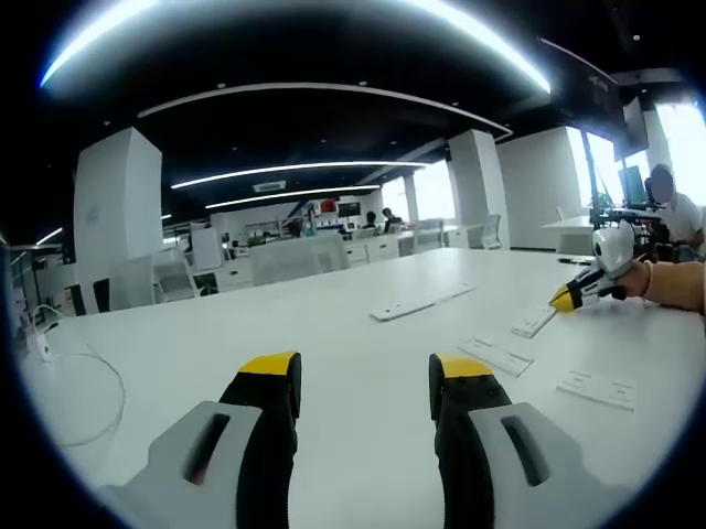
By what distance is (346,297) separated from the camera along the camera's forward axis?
0.642 meters

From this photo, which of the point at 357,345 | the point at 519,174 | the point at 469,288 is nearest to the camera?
the point at 357,345

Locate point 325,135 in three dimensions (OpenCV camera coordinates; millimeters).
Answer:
(-646, -2263, 3793)

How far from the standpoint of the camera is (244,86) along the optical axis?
6.275 ft

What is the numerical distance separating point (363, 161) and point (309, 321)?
5.286 metres

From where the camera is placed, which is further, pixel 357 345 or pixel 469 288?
pixel 469 288

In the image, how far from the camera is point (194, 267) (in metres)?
2.067

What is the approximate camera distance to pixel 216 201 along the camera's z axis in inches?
191.04

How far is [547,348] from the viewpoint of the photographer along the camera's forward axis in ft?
0.714

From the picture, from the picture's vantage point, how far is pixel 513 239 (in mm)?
4576

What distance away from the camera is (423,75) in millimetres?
2284

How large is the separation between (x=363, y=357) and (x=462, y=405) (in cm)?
28.8

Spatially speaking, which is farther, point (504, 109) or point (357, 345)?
point (504, 109)

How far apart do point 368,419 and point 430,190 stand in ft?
19.958

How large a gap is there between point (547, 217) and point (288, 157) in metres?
5.666

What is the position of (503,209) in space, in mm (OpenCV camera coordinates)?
(3009, -1022, 4159)

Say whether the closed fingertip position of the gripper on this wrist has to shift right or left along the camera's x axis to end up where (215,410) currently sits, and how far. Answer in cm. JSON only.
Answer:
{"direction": "left", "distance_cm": 4.5}

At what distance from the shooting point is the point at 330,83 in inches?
91.26

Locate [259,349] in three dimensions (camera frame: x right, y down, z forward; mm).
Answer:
(-190, 172, 380)

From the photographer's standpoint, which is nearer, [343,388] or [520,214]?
[343,388]

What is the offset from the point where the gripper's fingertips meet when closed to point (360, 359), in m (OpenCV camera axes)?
(0.001, 0.102, 0.199)

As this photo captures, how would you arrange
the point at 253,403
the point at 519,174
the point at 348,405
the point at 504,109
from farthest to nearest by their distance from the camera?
1. the point at 519,174
2. the point at 504,109
3. the point at 348,405
4. the point at 253,403

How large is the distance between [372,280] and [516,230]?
203.58 inches

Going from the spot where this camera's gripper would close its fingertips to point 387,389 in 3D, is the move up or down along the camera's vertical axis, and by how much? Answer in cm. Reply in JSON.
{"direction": "down", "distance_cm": 11.1}

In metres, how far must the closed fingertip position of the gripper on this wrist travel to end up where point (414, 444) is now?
0.136

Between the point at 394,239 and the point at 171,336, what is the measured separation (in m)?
2.747

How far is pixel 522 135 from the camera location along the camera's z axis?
3729 millimetres
